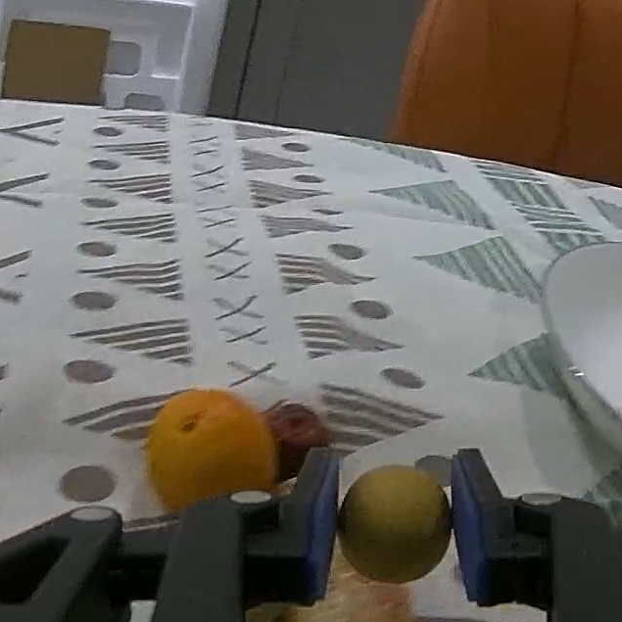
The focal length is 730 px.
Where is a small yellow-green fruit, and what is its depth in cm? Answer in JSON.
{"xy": [393, 521], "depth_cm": 12.9}
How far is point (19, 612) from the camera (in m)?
0.06
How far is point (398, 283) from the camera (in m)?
0.36
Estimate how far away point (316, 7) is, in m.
1.59
